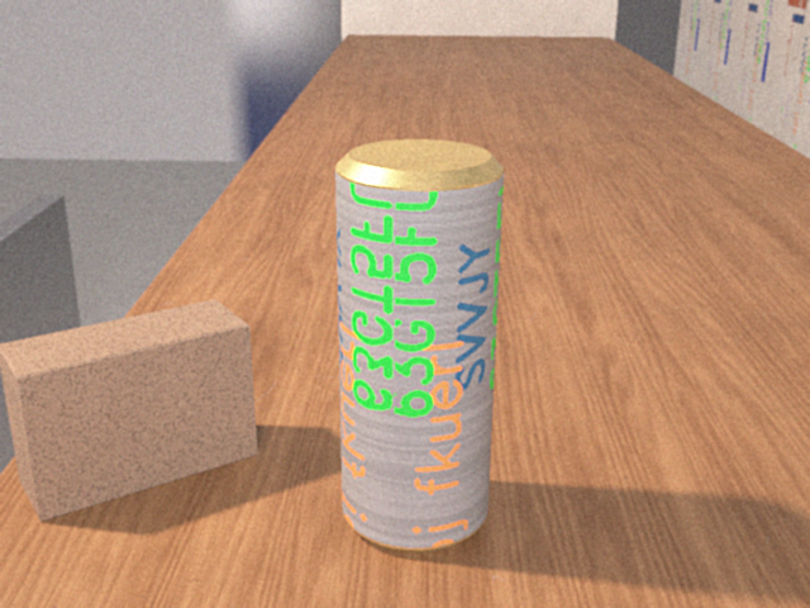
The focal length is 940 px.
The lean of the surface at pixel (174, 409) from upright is 0°.
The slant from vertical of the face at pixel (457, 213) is 0°.
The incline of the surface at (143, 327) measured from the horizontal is 0°.
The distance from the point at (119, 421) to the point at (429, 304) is 13.3 centimetres.
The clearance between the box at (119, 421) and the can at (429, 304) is 4.9 centimetres.
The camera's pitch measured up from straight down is 68°.
